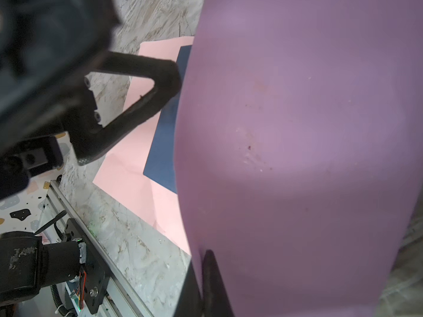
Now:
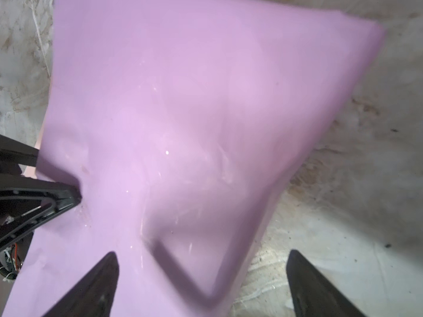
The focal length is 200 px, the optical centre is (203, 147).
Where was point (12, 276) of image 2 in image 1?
[71, 316]
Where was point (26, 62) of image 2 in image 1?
[116, 104]
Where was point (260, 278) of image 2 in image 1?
[420, 253]
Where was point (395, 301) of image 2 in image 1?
out of view
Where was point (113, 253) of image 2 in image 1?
moved
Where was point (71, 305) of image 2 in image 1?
on the gripper
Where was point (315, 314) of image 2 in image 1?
on the gripper
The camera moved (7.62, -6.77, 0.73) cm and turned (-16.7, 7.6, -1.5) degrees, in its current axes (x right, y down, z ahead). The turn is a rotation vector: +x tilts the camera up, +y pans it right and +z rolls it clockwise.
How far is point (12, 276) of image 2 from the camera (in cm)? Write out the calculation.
In image 1: (71, 316)
Lens distortion: small, but non-square pixels can throw off triangulation
Depth ~ 39.2 cm
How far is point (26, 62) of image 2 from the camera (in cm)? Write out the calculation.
In image 1: (116, 104)
Lens distortion: small, but non-square pixels can throw off triangulation
Depth ~ 35.4 cm
